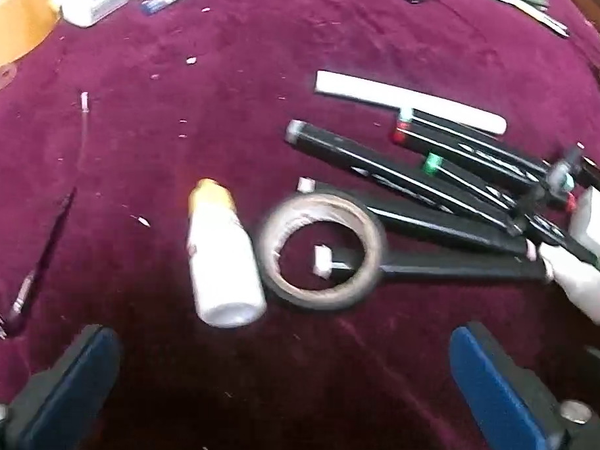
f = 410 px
Which side of the black tape roll needs a block so the orange-capped white bottle @ (x=220, y=263) can't slide sideways into it, left or right, from the camera's view?
left

Is the black tape roll's pixel column index in the image higher than the orange-capped white bottle @ (x=220, y=263)'s?
yes

